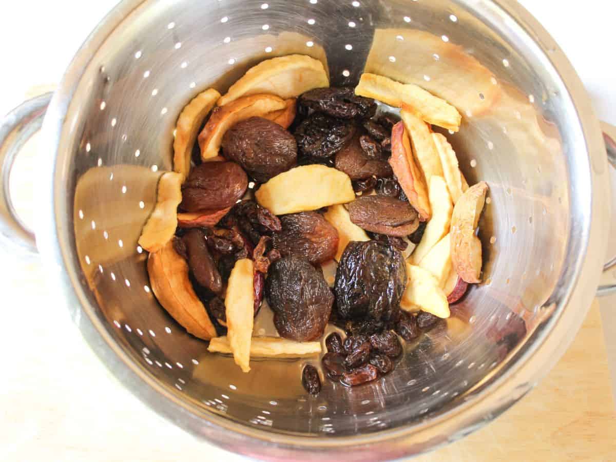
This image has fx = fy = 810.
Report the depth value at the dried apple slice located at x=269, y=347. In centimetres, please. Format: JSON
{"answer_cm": 38.1}
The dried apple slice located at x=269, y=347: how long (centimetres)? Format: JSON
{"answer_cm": 5.3}
